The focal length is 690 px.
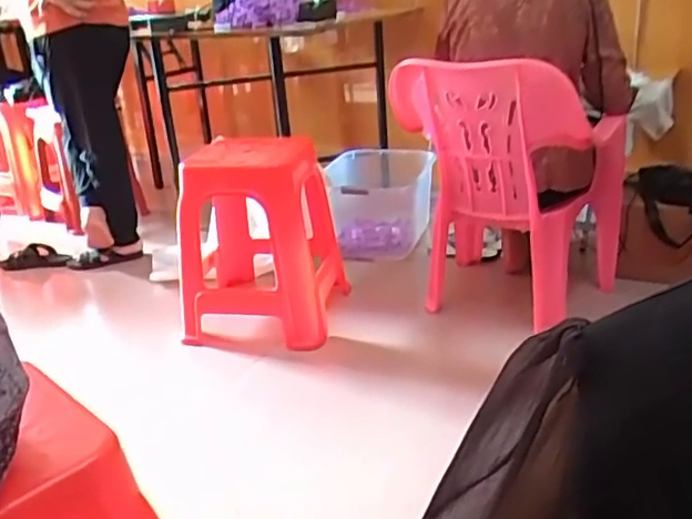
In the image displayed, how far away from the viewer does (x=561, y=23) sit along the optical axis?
5.210ft

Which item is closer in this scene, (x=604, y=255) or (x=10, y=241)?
(x=604, y=255)

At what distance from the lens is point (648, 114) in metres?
1.88

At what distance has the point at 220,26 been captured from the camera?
244.9 cm

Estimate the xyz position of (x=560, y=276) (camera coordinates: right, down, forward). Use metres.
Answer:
(0.550, 0.044, 1.774)

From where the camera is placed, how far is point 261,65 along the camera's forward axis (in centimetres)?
285.1

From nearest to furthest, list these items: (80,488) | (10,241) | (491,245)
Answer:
1. (80,488)
2. (491,245)
3. (10,241)

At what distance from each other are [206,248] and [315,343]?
758mm

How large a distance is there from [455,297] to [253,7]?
1274 millimetres

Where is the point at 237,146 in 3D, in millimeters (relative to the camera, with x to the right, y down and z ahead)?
(-283, -295, 1814)

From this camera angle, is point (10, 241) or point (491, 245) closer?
point (491, 245)

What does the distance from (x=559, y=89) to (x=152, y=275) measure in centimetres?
132.1

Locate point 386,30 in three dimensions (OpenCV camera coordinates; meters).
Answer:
(0.163, -0.923, 2.788)

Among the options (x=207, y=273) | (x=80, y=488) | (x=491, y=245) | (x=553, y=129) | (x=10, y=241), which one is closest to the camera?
(x=80, y=488)

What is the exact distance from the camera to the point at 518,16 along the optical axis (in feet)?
5.25

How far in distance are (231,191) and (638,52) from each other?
1.35 meters

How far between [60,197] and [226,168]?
3.880ft

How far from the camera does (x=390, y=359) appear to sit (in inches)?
66.36

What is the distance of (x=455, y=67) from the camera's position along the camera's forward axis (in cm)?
157.1

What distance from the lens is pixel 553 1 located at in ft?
5.14

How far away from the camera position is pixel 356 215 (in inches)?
90.77

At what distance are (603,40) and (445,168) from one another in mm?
455
